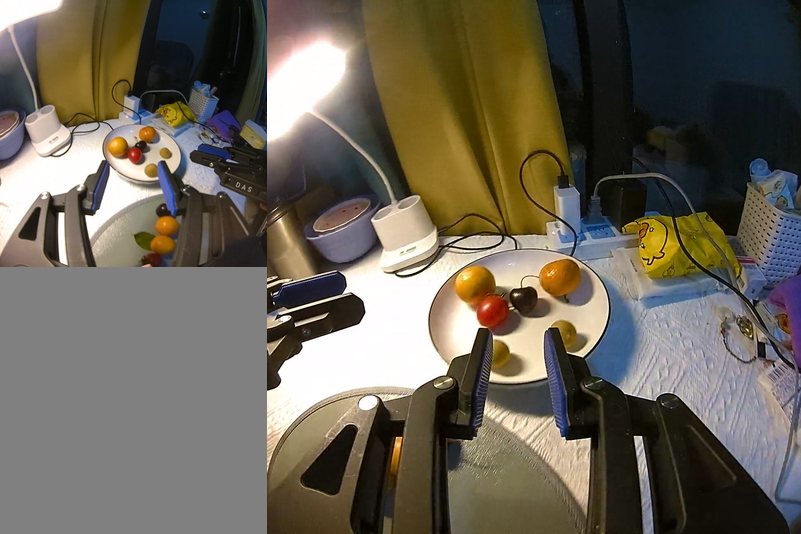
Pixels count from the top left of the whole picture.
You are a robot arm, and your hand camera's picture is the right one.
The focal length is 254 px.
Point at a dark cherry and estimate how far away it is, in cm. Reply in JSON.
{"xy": [523, 298], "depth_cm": 24.8}
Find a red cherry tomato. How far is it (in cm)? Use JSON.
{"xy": [493, 311], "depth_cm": 23.8}
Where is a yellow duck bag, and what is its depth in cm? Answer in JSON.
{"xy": [667, 254], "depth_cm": 23.3}
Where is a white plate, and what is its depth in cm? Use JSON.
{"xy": [586, 282], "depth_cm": 26.3}
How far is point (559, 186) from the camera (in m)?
0.323
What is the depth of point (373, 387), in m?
0.201
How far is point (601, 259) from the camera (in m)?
0.323
